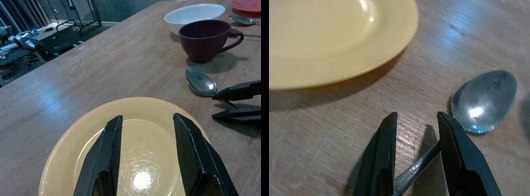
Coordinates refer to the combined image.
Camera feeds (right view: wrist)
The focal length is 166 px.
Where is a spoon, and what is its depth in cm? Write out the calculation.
Location: (484, 100)
Opposite edges: (467, 81), (503, 117)
Size in the image = sqrt((503 - 467)^2 + (117 - 81)^2) = 51 px
Actual size ≈ 3.6 cm
Depth = focal length * actual size / size in the image = 166 * 3.6 / 51 = 11.7 cm
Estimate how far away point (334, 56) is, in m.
0.109
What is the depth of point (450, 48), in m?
0.149
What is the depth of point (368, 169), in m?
0.065
